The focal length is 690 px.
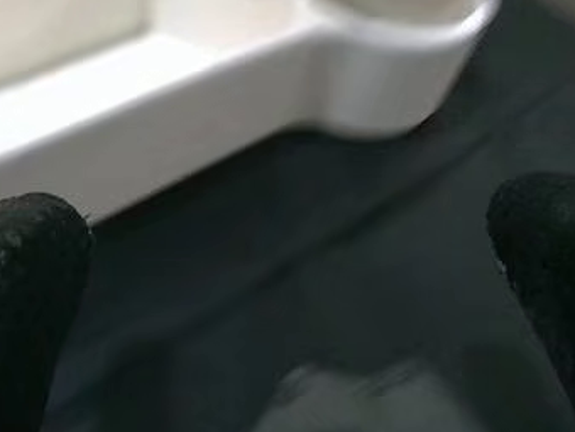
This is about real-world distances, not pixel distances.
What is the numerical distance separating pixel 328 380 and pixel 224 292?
3.0 centimetres

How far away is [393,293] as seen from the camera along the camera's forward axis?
0.16m

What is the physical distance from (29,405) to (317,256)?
0.10 meters

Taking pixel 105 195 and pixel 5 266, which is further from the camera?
pixel 105 195

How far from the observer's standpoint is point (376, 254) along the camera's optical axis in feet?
0.56

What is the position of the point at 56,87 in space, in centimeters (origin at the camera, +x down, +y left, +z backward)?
(-3.4, 6.2, -17.8)

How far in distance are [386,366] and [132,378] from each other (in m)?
0.05

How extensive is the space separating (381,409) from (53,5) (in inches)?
4.89

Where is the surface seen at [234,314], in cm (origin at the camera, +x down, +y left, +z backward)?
(2.1, 1.2, -15.4)

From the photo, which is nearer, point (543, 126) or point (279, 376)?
point (279, 376)

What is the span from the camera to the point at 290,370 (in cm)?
14.8

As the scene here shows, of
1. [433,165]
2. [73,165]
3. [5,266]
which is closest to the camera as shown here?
[5,266]

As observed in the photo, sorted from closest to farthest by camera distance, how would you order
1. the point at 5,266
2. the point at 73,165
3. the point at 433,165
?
the point at 5,266
the point at 73,165
the point at 433,165

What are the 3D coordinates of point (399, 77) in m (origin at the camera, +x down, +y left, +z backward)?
(-0.036, -0.029, -0.178)

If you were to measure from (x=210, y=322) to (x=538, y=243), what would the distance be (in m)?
0.08

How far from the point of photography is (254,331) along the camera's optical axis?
0.15 meters

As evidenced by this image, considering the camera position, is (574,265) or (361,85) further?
(361,85)

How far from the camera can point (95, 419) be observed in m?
0.14

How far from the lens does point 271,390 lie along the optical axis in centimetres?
14.5

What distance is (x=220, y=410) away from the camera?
0.463ft

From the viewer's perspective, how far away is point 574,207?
0.290 feet

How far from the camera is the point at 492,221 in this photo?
0.10 metres

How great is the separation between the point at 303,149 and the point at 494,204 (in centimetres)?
8.9
